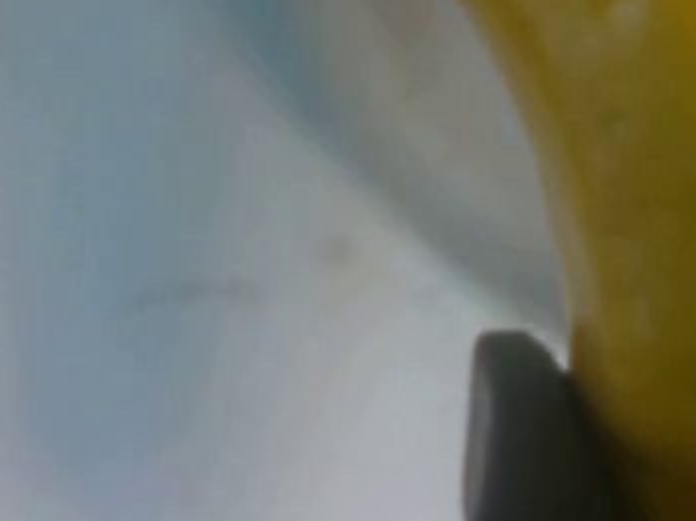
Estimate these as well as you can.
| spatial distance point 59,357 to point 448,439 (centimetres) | 7.0 |
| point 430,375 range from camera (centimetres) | 21.5 |
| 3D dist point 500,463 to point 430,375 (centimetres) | 12.3 |
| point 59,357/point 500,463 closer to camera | point 500,463 |
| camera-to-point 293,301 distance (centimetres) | 21.0 |
